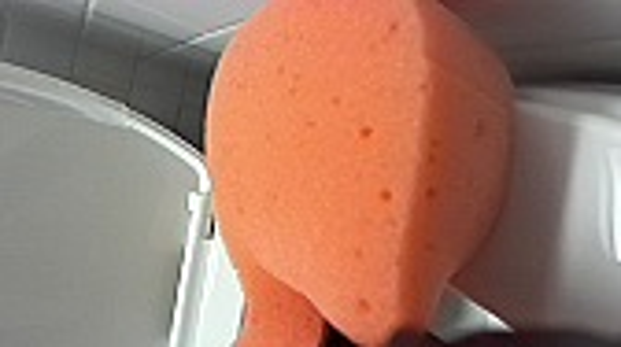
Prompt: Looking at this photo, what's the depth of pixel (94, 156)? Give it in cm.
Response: 29.6cm or so.

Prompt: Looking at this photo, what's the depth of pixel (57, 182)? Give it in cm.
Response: 28.9cm or so.

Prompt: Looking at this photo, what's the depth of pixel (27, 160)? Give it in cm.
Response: 27.9cm or so.

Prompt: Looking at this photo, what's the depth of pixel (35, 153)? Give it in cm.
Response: 28.0cm or so.

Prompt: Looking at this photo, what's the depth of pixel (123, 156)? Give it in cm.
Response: 30.5cm or so.

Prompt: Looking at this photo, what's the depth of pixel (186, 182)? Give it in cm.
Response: 32.7cm or so.

